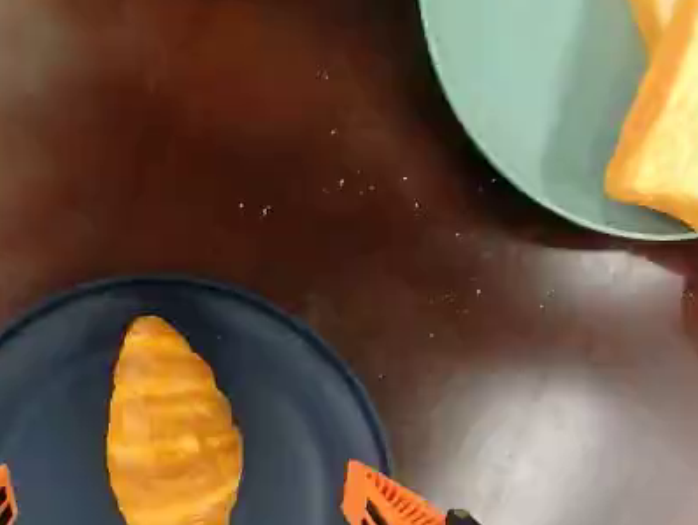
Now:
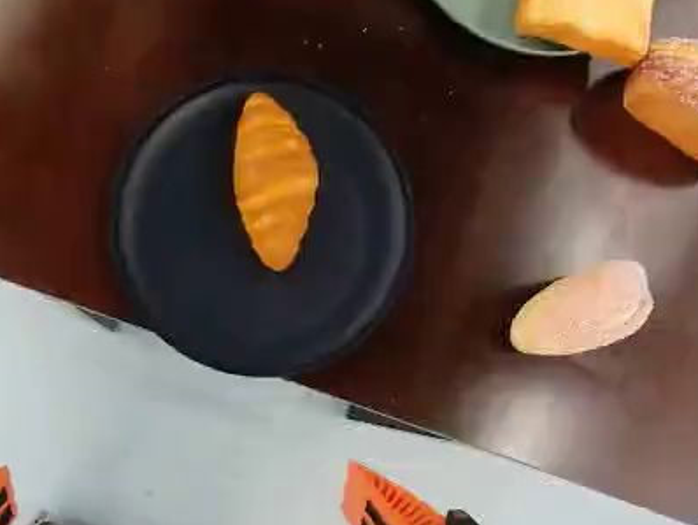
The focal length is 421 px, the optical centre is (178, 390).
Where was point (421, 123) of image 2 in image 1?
[424, 340]
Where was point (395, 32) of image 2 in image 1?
[394, 183]
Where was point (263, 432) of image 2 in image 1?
hidden
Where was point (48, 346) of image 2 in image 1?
out of view
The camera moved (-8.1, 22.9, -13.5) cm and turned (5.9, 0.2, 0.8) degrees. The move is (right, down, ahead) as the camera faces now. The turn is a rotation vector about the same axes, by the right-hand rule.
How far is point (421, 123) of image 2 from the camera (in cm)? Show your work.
Same point in image 1: (424, 340)
Lens distortion: small
Without the rotation = (424, 340) rotated by (-5.9, -0.2, -0.8) degrees = (420, 380)
Disparity in y = 380 - 123 = 257 px
Pixels from centre = 380 - 390 = -10 px
Depth = (focal length * move down - pixels from centre * move ahead) / disparity = (421 * 22.9 - (-10) * (-13.5)) / 257 = (9640.9 - 135) / 257 = 9505.9 / 257 = 37.0 cm
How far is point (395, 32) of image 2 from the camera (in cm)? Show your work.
Same point in image 1: (394, 183)
Lens distortion: too large to triangulate
Depth by eye: about 36.4 cm
